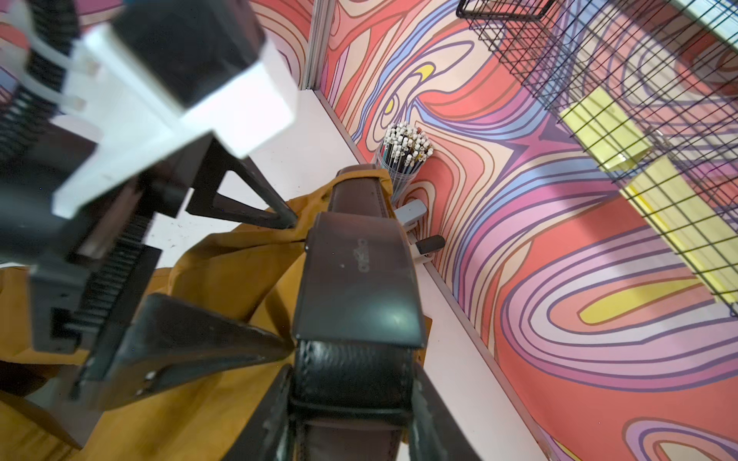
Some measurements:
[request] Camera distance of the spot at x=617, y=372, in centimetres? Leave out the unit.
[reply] 36.7
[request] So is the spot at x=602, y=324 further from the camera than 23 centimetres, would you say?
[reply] Yes.
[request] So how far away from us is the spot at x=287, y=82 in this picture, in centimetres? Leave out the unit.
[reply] 9.2
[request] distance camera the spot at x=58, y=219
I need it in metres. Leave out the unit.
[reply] 0.087
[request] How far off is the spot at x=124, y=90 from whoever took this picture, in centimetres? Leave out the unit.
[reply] 8.9
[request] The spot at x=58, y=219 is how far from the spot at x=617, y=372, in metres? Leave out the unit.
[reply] 0.583
